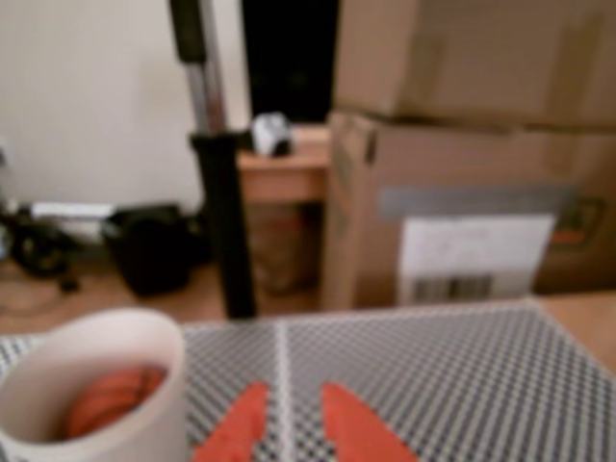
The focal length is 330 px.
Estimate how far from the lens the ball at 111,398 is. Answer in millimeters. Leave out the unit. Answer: 196
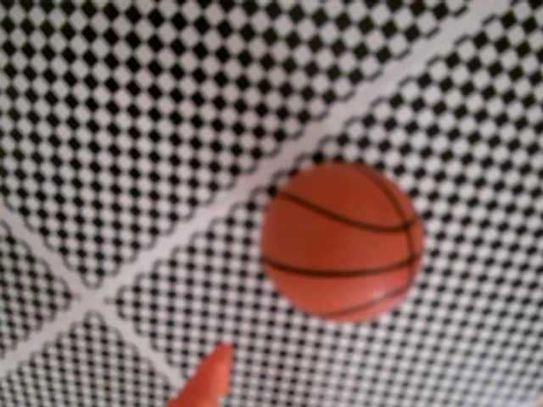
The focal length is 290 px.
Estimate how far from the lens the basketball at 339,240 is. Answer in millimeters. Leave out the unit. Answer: 84
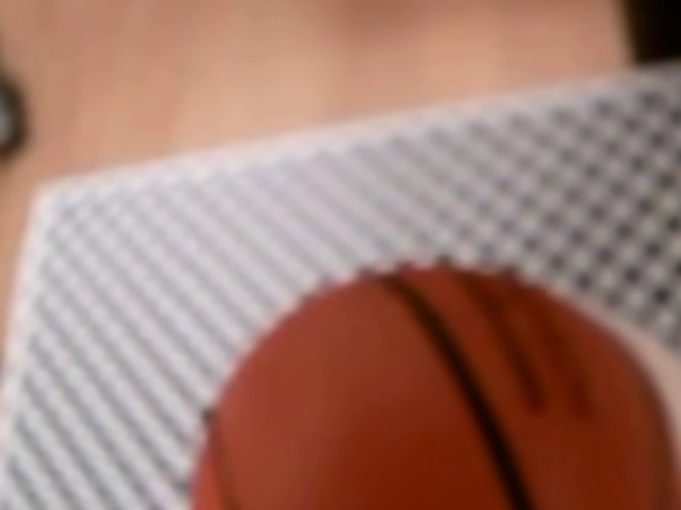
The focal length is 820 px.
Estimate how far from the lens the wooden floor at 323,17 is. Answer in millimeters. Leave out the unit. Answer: 949
